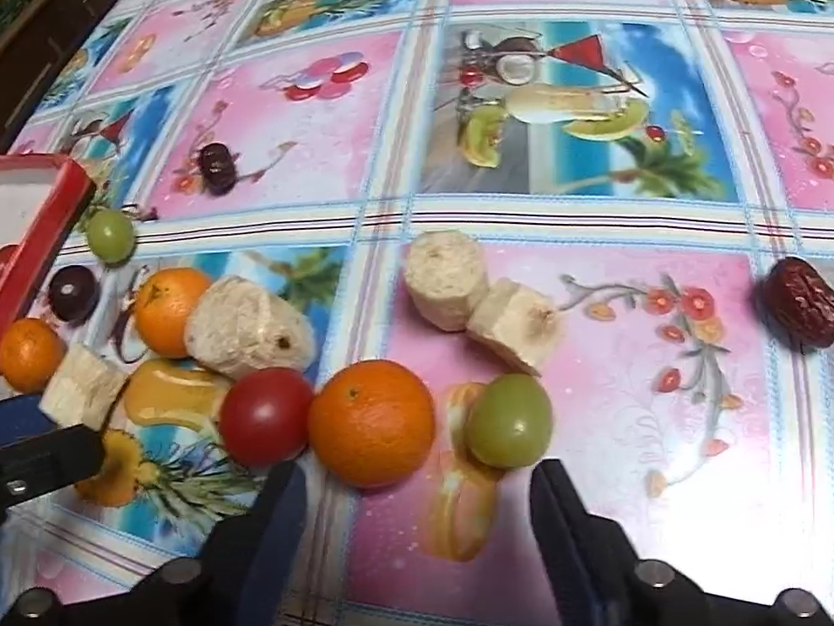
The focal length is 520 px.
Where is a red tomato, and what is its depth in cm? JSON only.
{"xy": [265, 416], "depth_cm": 14.2}
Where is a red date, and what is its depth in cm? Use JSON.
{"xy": [803, 302], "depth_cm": 12.4}
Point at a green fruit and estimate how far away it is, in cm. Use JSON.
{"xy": [510, 421], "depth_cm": 13.0}
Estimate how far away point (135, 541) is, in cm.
16.3
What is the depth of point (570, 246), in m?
0.169
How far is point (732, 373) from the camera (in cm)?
13.8
